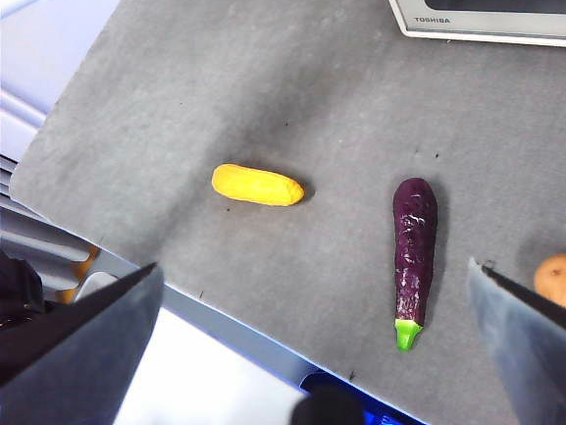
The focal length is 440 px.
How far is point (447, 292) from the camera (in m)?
0.432
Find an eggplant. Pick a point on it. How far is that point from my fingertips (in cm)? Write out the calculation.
Where the fingertips would meet: pixel (321, 273), depth ≈ 13.4 cm
Eggplant: pixel (415, 208), depth ≈ 43.7 cm
Ahead = object depth - fingertip depth = 43.7 - 13.4 = 30.3 cm
Right of the fingertips ≈ 9.3 cm
Down from the fingertips ≈ -0.6 cm
Total distance = sqrt(ahead^2 + right^2 + down^2) = sqrt(30.3^2 + 9.3^2 + (-0.6)^2) = 31.7 cm
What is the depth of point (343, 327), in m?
0.461
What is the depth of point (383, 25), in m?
0.600
